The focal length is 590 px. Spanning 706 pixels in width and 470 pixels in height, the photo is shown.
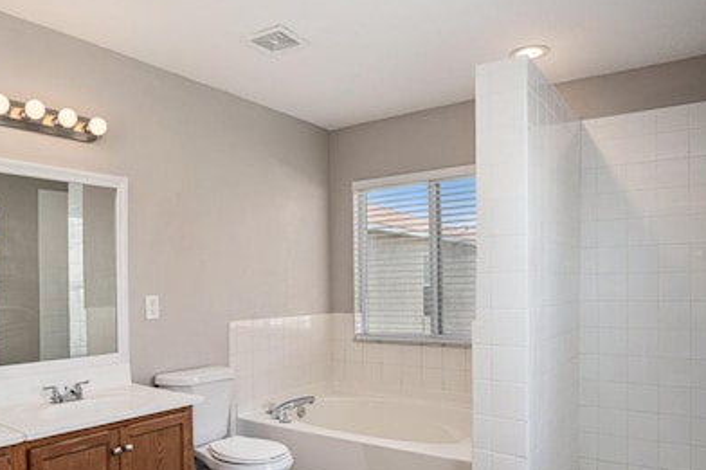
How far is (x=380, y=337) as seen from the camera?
174 inches

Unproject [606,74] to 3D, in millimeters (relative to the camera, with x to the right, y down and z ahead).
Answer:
(1475, -930, 3744)

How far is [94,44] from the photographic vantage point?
116 inches

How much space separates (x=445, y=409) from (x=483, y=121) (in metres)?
2.03

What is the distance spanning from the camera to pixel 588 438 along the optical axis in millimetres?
3637

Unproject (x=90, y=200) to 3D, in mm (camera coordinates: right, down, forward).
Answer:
(-1317, -172, 2875)

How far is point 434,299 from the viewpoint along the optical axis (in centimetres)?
427

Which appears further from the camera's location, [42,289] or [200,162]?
[200,162]

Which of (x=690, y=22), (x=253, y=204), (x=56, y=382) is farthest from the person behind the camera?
(x=253, y=204)

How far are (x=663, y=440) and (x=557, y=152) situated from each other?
177 cm

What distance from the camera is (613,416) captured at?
359cm

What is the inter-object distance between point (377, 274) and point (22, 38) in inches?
110

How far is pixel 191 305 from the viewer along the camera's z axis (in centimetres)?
338

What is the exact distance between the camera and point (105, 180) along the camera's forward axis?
9.65 ft

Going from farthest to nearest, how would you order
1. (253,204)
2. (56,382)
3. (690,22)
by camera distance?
(253,204) > (690,22) > (56,382)

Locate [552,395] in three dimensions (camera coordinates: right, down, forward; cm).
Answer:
(101, 82, 305)

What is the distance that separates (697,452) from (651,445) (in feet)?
0.73

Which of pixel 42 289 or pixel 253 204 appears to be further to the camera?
pixel 253 204

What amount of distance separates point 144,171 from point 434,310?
222cm

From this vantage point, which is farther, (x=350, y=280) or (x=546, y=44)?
(x=350, y=280)

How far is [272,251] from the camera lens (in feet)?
13.3

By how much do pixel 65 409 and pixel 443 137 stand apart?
299 centimetres

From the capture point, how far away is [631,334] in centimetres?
360
